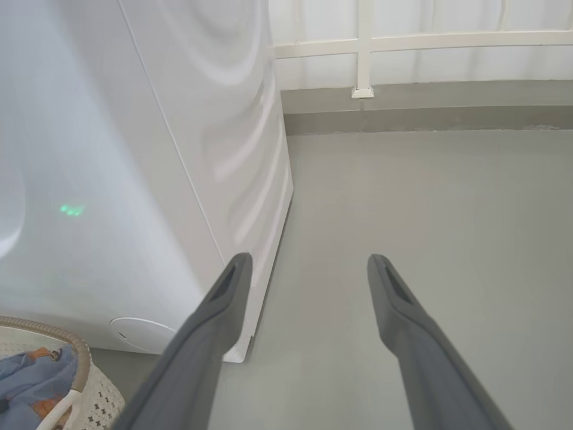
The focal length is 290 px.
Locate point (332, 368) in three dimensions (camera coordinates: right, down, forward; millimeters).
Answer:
(64, 217, 398)

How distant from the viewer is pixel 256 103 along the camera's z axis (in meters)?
0.445

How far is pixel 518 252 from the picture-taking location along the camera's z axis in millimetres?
512

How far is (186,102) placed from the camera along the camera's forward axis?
0.842 feet

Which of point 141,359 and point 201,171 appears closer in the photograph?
point 201,171

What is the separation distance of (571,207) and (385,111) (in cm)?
55.1

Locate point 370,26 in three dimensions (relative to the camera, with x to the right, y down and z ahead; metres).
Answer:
(0.251, -0.566, 0.907)

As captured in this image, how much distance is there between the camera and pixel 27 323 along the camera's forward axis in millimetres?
358

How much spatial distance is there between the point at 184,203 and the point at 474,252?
0.519 meters

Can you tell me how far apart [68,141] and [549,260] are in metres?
0.690

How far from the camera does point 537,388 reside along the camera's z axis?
0.337 metres

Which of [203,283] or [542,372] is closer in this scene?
[203,283]

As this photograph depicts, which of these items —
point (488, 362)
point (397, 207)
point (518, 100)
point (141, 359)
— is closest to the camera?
point (488, 362)

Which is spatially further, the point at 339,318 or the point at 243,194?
the point at 339,318

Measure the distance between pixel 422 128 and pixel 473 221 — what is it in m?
0.447

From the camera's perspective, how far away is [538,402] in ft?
1.067

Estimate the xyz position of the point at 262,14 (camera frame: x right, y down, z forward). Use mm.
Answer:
(-37, -311, 478)

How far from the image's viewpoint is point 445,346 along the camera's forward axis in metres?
0.067

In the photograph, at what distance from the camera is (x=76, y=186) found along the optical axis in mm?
223

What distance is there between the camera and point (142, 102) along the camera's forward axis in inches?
8.12

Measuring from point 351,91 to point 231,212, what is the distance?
90.1 cm

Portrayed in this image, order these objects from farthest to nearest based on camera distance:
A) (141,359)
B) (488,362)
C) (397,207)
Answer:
(397,207), (141,359), (488,362)

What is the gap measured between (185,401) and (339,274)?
491mm
